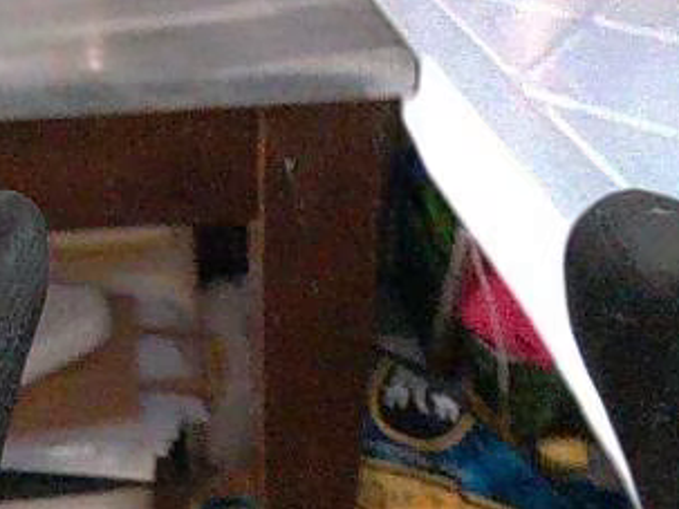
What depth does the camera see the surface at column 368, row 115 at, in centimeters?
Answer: Roughly 41.5 cm from the viewpoint.
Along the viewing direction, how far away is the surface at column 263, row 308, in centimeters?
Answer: 49.0 cm, roughly.
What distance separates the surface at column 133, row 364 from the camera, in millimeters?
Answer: Estimated at 916 mm.
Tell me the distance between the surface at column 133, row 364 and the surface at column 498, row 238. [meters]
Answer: About 0.661 m apart.
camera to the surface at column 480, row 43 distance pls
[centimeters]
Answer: That's 42.4 cm.
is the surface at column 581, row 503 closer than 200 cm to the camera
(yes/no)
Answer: Yes
